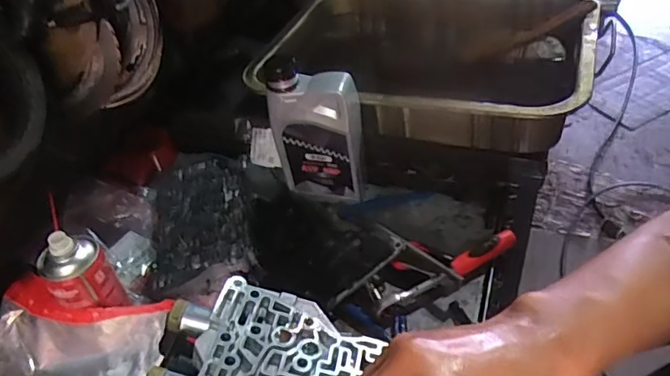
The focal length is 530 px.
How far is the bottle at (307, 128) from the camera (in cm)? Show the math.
Endpoints: (293, 59), (307, 198)
Real span ≈ 19.0 cm
Apparent span = √((307 - 293)² + (198 - 59)²) = 140 px
Distance = focal length · real span / apparent span = 530 · 19.0 / 140 = 71.9 cm
